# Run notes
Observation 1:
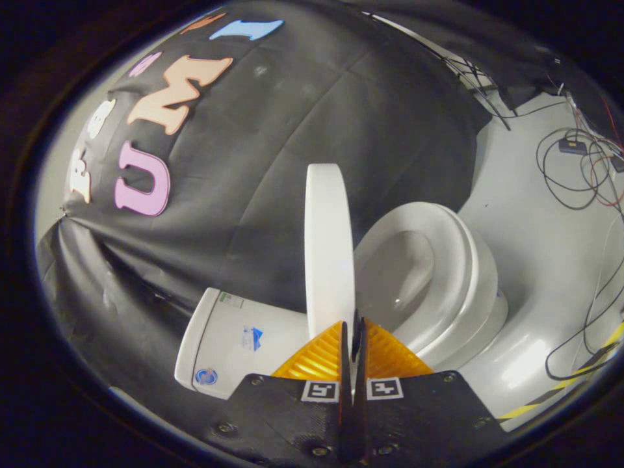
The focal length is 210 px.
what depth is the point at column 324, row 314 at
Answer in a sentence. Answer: It's about 13.3 centimetres away.
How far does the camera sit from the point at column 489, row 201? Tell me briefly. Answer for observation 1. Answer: Around 61.9 centimetres.
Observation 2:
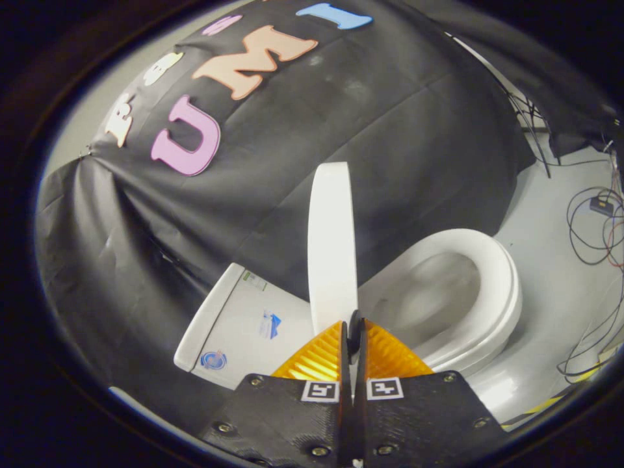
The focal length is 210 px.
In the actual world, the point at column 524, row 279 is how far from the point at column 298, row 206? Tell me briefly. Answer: Around 88.4 centimetres.
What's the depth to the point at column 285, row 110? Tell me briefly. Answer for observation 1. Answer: Depth: 56.7 centimetres.
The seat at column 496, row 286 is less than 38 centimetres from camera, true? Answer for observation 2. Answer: yes
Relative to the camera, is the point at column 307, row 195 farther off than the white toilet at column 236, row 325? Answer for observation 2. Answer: yes
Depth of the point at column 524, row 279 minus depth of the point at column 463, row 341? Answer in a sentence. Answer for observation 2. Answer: I'd say 24.0 centimetres.
